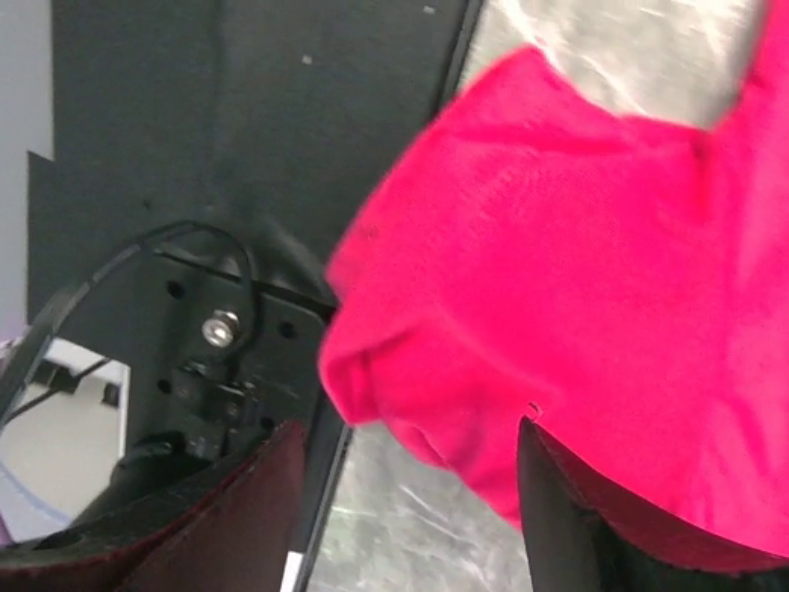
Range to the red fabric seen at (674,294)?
The camera is 6.8 inches from the red fabric seen at (674,294).
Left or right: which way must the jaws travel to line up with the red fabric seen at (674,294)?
Right, no doubt.
